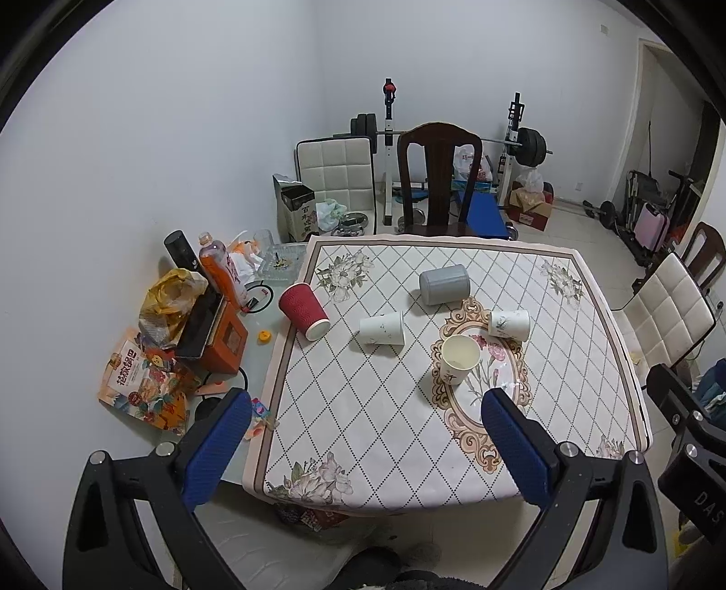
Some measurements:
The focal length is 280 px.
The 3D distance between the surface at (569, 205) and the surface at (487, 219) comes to 1.55 meters.
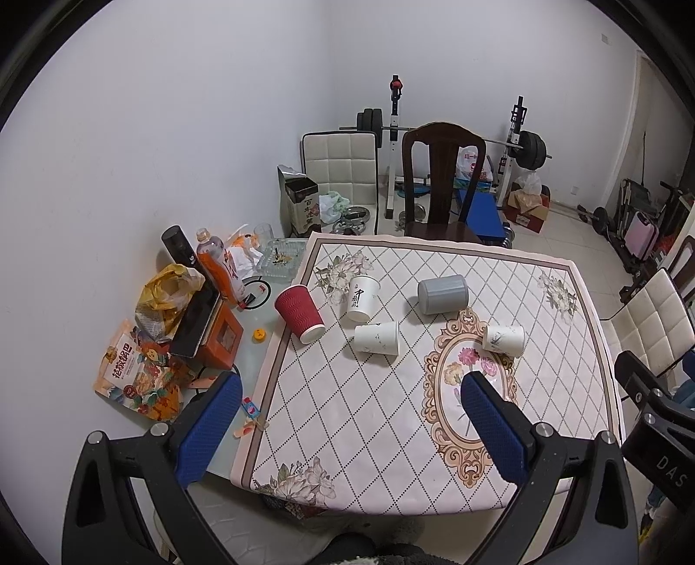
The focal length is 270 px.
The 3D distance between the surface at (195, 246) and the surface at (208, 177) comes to 0.20 meters.
